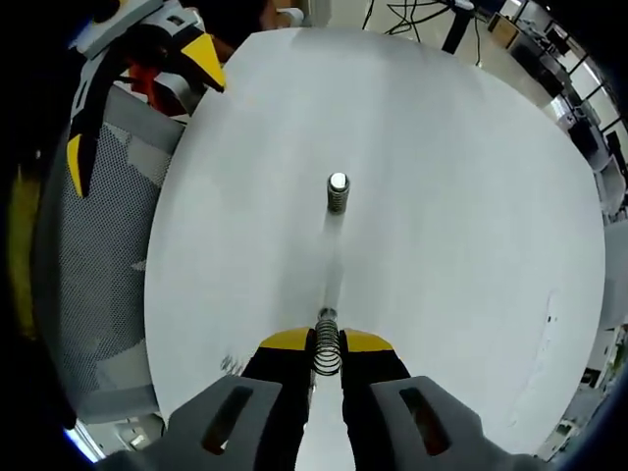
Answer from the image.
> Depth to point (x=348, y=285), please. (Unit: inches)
around 6.9 in
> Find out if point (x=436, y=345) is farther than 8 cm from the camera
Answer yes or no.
yes
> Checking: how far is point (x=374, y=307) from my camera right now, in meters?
around 0.172 m
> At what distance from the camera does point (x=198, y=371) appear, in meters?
around 0.166 m
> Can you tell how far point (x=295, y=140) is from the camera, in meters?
around 0.198 m
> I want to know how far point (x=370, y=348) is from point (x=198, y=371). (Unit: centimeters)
around 20.2 cm
